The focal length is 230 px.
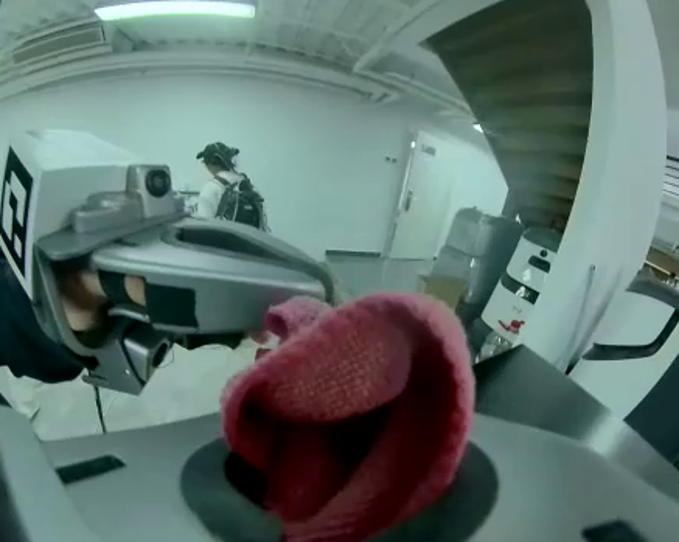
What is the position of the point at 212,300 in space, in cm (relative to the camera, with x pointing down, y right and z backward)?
(1.1, -4.9, -8.4)

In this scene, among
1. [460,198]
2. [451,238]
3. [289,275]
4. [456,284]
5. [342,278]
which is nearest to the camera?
[289,275]

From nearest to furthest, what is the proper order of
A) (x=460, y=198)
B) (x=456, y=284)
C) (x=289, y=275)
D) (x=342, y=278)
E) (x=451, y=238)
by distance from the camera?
(x=289, y=275)
(x=456, y=284)
(x=451, y=238)
(x=342, y=278)
(x=460, y=198)

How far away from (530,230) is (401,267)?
2221 millimetres

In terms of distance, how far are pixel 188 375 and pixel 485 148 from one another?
506.1 cm

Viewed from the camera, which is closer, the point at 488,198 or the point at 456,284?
the point at 456,284

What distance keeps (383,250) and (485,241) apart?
1.909 m

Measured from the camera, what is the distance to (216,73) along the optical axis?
206.7 centimetres

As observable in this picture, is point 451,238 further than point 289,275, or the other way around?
point 451,238

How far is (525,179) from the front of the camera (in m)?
2.020

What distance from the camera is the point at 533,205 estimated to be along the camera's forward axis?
2224 mm

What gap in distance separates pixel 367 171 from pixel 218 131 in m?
1.969

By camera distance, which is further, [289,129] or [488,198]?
[488,198]

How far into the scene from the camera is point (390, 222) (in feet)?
11.657

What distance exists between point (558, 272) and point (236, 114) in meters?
3.207

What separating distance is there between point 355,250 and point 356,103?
2.059m

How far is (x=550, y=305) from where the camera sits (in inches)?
30.41

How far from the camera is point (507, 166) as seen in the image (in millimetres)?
2095

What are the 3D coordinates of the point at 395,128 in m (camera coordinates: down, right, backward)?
(-1.994, 0.774, -2.961)

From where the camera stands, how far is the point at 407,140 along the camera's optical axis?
10.130 feet

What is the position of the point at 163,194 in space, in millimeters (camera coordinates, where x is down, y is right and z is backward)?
(-45, -102, -116)

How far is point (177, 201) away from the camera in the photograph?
0.130 meters

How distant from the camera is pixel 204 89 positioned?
6.900 ft
